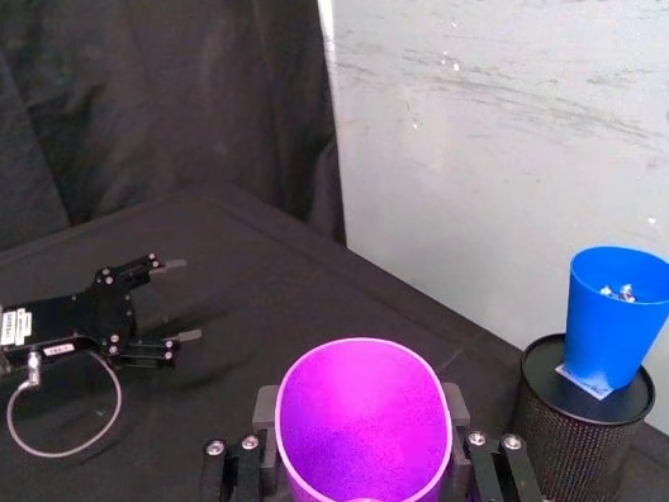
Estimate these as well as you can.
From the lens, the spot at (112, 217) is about 80.9 centimeters away.
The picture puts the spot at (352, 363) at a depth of 16.4 centimeters.
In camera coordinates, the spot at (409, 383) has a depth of 16.0 centimeters.
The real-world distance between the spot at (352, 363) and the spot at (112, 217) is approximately 75.0 centimeters.
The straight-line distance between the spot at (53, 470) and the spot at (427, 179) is 70.7 centimeters.
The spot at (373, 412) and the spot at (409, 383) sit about 1.8 centimeters from each other.
